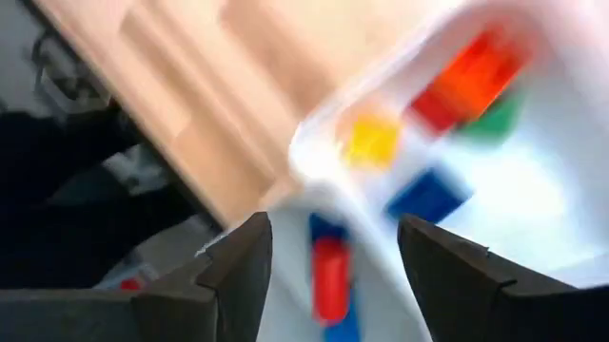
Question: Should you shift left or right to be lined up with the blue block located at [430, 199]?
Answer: Right!

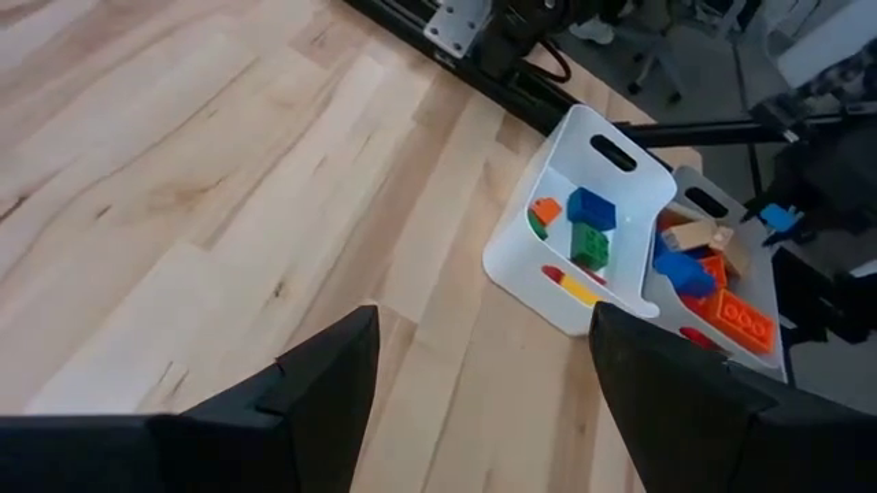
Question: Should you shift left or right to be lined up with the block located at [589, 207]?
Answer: Right!

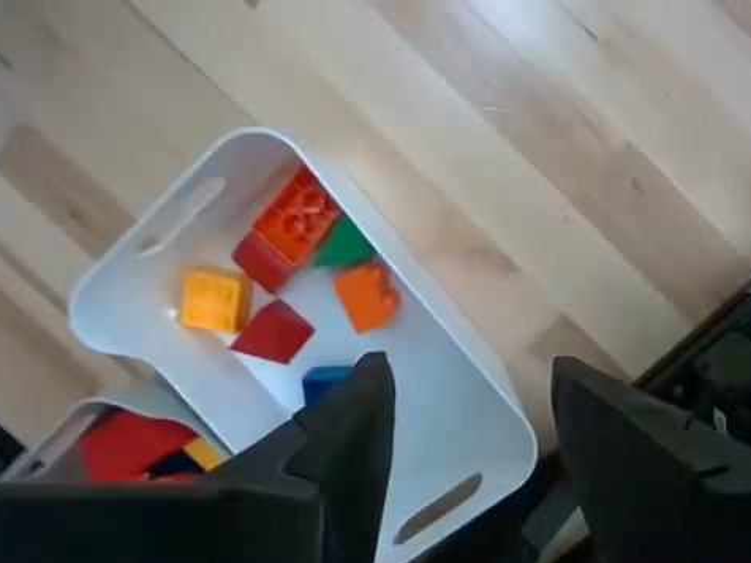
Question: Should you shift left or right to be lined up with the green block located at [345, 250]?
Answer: Left!

